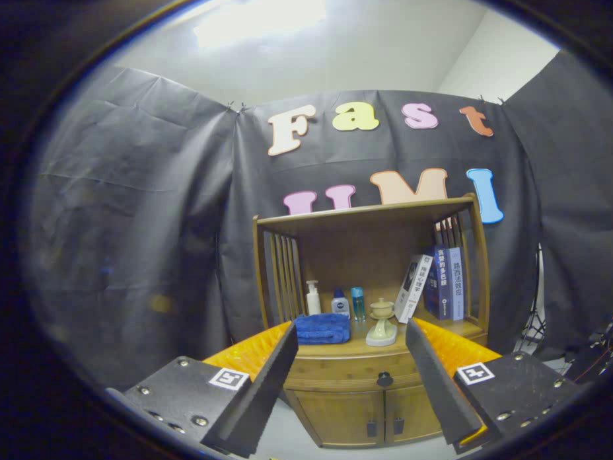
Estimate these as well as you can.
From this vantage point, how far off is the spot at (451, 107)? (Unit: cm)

99.6 cm

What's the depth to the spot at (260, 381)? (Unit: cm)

7.0 cm

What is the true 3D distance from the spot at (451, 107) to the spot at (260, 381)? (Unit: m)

1.698 m

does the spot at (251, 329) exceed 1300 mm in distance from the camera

no

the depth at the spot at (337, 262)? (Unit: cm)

82.4 cm

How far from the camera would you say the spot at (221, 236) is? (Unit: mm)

920 mm

